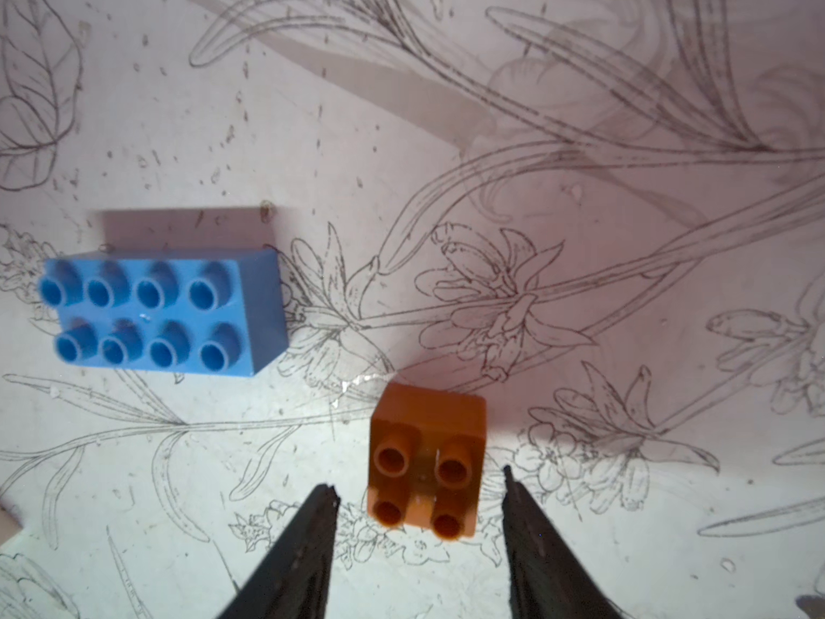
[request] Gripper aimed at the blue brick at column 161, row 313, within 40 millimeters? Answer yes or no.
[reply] No
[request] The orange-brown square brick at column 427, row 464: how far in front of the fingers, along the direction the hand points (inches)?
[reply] 0.3 inches
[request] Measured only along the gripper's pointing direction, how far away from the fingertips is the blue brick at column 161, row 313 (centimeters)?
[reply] 2.6 centimeters
